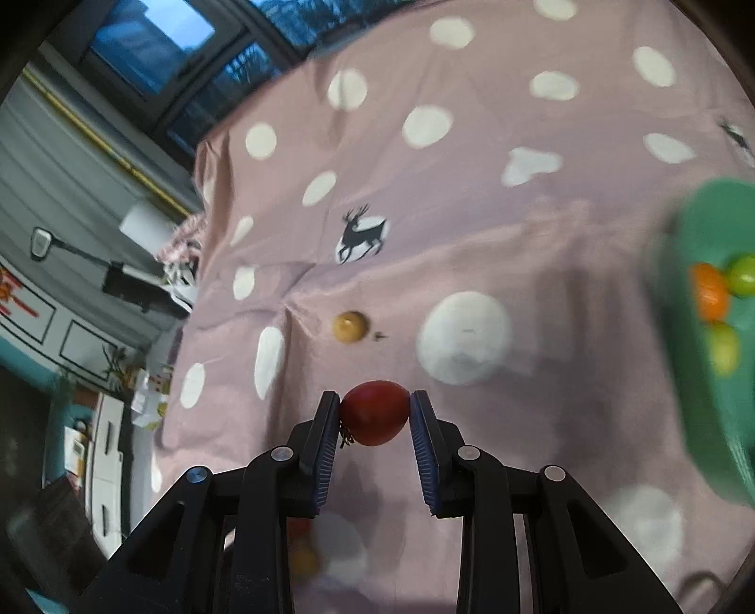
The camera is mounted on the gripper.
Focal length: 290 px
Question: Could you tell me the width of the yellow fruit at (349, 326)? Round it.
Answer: About 3 centimeters.

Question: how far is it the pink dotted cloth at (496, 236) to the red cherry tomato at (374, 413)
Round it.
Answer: About 15 centimeters.

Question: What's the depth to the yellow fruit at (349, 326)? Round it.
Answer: About 24 centimeters.

